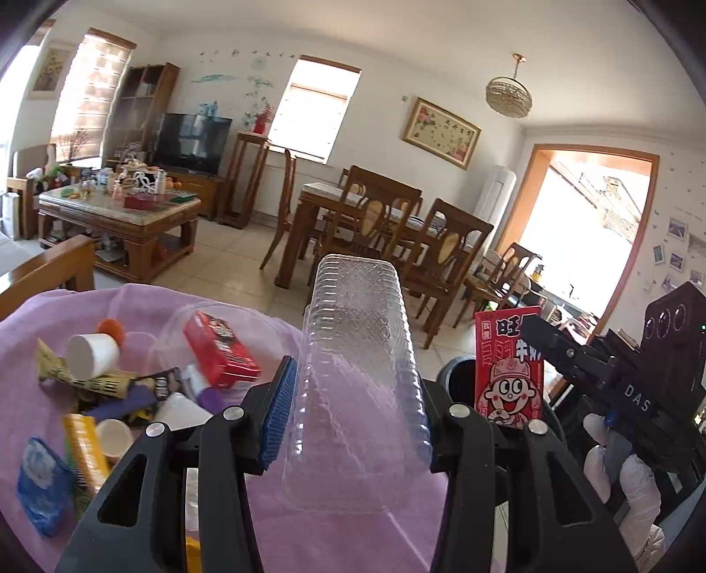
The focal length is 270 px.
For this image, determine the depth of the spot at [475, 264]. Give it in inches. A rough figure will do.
133 inches

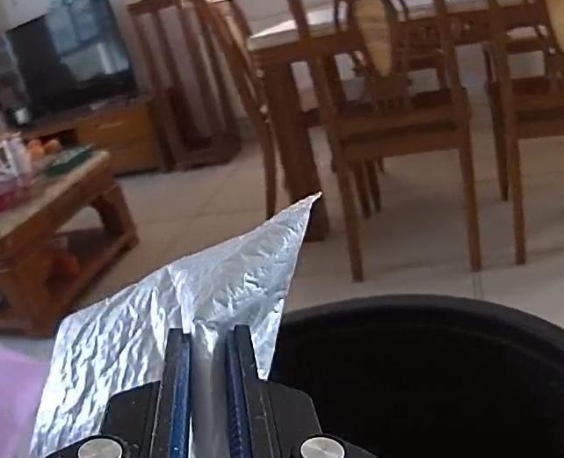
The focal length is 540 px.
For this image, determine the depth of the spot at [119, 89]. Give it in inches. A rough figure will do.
138 inches

